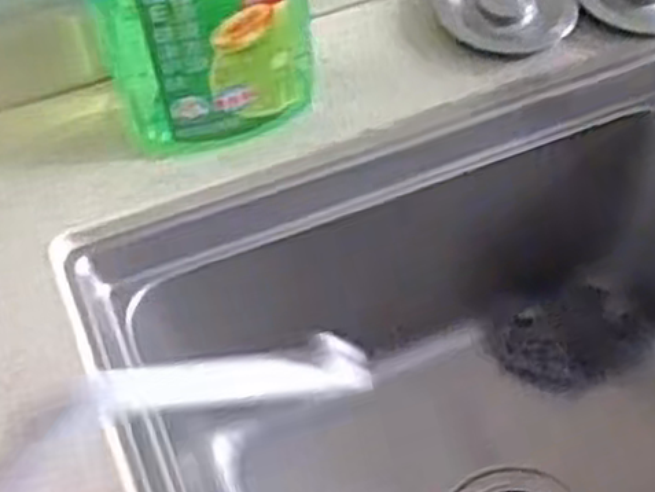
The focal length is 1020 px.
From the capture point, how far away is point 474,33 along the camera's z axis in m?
0.597

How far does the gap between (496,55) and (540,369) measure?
22.9 centimetres

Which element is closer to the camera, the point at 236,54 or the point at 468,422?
the point at 236,54

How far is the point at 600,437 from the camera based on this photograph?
2.222ft

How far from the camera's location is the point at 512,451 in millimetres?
702

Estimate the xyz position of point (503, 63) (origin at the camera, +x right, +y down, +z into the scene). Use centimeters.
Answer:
(10.3, -10.7, 59.4)

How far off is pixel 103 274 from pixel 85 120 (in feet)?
0.292

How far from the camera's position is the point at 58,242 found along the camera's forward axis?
537mm

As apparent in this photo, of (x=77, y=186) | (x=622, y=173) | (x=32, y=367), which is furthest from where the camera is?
(x=622, y=173)

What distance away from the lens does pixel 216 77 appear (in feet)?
1.688

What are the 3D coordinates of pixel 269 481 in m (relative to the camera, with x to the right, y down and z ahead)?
(-0.037, 0.153, 0.672)

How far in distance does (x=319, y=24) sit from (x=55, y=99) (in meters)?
0.154

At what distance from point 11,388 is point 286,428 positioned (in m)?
0.239

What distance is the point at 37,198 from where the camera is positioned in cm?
56.1

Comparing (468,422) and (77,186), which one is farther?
(468,422)

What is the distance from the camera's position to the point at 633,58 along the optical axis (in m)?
0.595

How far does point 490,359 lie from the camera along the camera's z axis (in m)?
0.722

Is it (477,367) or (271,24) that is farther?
(477,367)

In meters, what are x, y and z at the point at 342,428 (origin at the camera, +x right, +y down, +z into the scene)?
(0.011, 0.124, 0.701)

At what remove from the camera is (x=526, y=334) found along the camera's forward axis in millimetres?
703

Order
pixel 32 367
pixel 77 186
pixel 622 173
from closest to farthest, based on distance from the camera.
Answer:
pixel 32 367, pixel 77 186, pixel 622 173

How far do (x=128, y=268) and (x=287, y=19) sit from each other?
0.159 metres

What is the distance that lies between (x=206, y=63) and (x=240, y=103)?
0.116 feet
